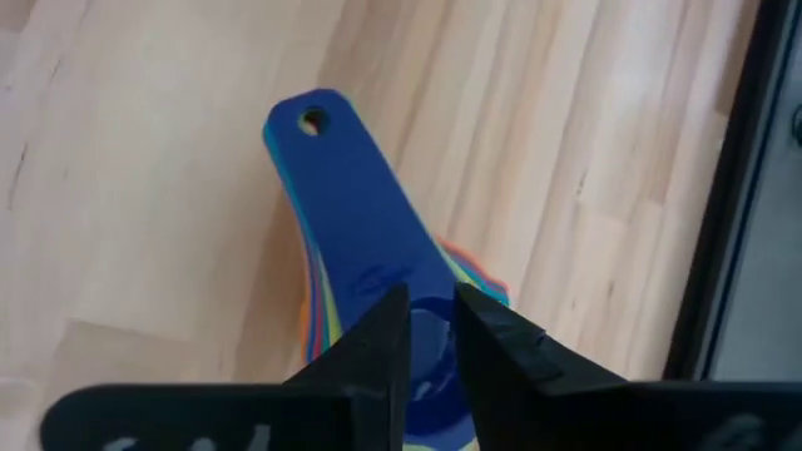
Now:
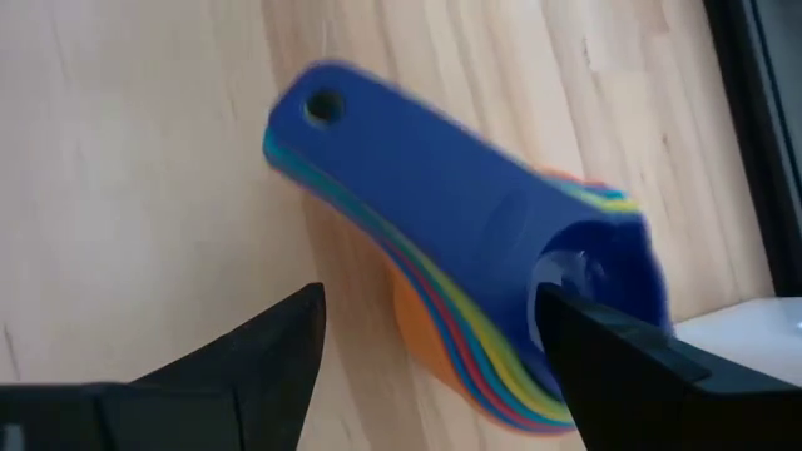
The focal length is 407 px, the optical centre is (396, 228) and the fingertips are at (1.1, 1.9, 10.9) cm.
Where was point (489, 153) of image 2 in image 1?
[411, 215]
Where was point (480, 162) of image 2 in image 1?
[398, 220]
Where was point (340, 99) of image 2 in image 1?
[327, 121]
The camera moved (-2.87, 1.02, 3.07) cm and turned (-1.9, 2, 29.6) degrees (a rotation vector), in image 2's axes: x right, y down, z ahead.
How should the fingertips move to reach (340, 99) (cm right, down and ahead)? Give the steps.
Match in image 1: (327, 121)
Lens distortion: small
With the camera's turn undone = (327, 121) rotated by (1.9, -2, -29.6) degrees = (264, 159)
Shift in x = 264 - 340 = -76 px
Pixels from centre = 264 - 396 = -132 px
Depth = (focal length · move right - pixels from centre · move ahead) / shift = (407 · (-2.87) - (-132) · 3.07) / (-76) = (-1168.09 - (-405.24)) / (-76) = -762.85 / (-76) = 10.0 cm
Right of the camera = (x - centre x) · depth / focal length = (340 - 396) · 10.0 / 407 = -1.4 cm
Down from the camera = (y - centre y) · depth / focal length = (99 - 228) · 10.0 / 407 = -3.2 cm
From the fingertips = (right, down, depth) - fingertips = (-1.4, -3.2, 10.0) - (1.1, 1.9, 10.9) = (-2.5, -5.1, -0.9) cm
Would closing now pinch that exact spot? no
